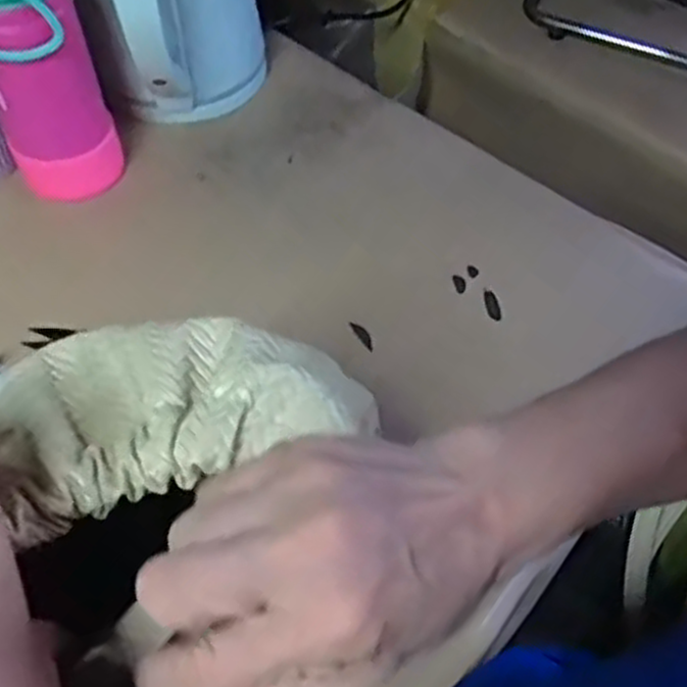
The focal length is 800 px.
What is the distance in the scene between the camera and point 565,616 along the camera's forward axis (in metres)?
0.578

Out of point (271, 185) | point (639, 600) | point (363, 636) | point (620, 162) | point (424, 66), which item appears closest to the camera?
point (363, 636)

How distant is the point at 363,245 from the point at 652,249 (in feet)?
0.774

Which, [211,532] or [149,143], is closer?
[211,532]

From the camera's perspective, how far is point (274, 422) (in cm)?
30.4

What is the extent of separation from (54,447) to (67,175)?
41.1 cm

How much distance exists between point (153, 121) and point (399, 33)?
0.320m

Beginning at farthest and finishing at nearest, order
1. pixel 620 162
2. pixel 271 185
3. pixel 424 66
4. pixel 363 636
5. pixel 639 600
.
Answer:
pixel 424 66
pixel 620 162
pixel 271 185
pixel 639 600
pixel 363 636

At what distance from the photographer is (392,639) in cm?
22.9

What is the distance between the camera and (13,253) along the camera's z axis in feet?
2.211

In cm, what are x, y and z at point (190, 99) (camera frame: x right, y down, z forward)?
(-12.6, -20.5, 70.1)

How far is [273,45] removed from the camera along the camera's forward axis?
778mm

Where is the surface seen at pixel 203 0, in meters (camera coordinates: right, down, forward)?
(-0.107, -0.268, 0.652)

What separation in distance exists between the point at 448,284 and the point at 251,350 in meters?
0.305

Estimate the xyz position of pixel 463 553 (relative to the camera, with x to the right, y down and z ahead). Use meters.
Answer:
(0.039, 0.067, 0.254)

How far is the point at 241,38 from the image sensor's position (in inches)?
27.60

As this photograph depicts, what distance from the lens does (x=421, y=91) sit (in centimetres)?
92.8

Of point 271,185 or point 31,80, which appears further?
point 271,185

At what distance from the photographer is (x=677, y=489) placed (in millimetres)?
315

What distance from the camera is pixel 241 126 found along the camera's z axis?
28.56 inches

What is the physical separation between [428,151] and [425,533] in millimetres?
510

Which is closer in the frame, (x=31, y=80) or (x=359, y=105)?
(x=31, y=80)

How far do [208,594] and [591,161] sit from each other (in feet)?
2.303
